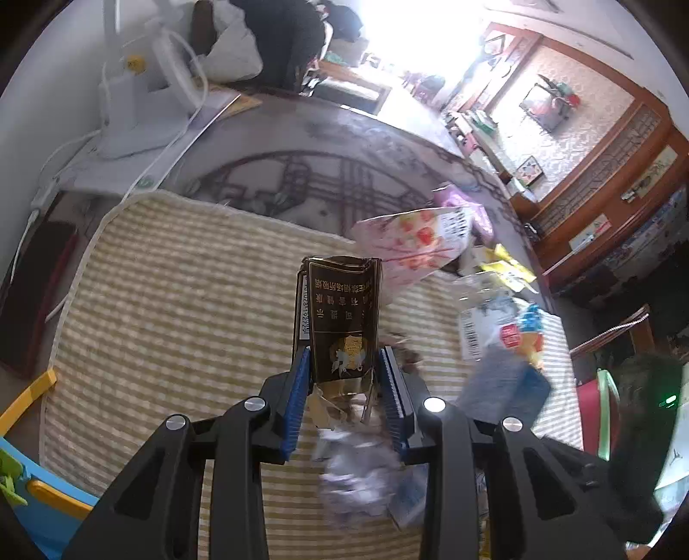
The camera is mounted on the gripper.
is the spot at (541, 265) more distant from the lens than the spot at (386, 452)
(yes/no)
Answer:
Yes
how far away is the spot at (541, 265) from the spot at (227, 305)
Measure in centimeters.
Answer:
266.4 cm
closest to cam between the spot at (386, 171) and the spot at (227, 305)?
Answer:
The spot at (227, 305)
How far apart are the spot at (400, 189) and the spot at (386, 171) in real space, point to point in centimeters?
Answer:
4.4 cm
